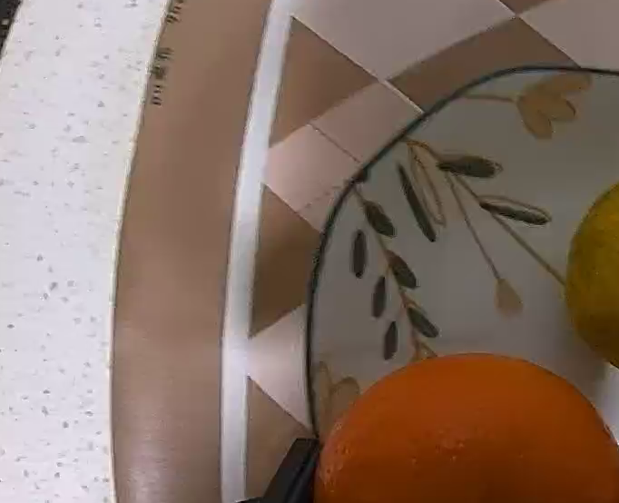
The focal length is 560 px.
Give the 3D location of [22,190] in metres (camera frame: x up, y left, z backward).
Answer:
(0.025, 0.114, -0.196)

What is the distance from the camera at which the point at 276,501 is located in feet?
0.29

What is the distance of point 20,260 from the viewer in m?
0.19

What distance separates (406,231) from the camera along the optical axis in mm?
147

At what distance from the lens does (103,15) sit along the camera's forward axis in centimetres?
19.7

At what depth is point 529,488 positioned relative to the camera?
0.08 metres

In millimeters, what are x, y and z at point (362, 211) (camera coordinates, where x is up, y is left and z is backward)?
(10, -13, -141)

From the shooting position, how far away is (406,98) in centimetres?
16.8

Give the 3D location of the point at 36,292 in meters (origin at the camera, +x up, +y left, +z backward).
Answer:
(-0.013, 0.103, -0.190)

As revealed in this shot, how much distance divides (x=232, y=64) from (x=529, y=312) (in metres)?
0.12

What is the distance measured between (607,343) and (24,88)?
22.6 cm

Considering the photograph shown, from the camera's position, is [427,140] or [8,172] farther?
[8,172]

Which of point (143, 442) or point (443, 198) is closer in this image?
point (443, 198)

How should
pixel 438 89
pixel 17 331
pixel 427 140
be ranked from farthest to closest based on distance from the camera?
pixel 17 331
pixel 438 89
pixel 427 140

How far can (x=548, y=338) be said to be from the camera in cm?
14.4

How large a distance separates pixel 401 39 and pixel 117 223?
4.39 inches

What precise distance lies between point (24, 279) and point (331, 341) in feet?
0.42

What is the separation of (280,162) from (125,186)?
0.06 metres

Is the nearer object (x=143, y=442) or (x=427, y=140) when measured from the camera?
(x=427, y=140)

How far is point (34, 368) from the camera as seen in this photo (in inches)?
7.37

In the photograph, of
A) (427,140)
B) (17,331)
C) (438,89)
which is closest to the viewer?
(427,140)

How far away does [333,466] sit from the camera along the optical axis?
93 millimetres
